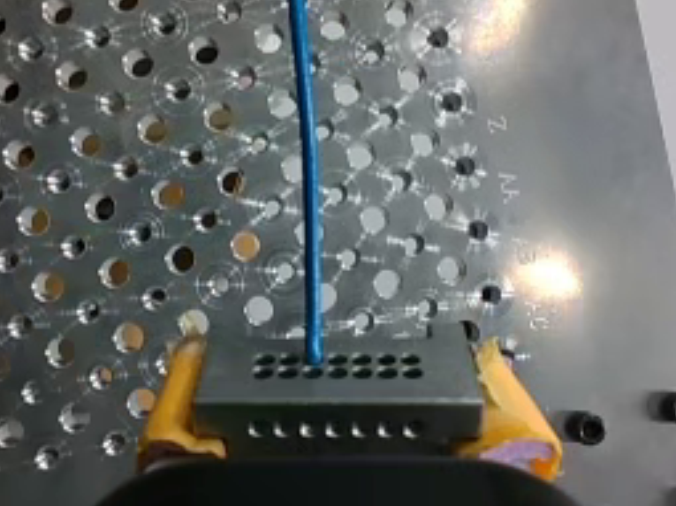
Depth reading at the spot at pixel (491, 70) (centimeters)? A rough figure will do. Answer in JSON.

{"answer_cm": 25}

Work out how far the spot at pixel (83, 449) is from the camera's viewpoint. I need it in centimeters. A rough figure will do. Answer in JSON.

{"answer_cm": 24}

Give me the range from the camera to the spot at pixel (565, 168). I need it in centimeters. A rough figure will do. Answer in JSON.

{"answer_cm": 25}

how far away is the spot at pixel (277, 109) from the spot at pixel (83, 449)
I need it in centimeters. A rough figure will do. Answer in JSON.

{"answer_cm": 12}

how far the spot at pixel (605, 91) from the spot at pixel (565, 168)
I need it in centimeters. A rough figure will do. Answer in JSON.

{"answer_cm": 3}

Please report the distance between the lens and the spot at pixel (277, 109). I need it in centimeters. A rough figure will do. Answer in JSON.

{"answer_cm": 24}

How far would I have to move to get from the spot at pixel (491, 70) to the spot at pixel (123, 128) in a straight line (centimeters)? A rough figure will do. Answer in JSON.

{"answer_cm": 11}

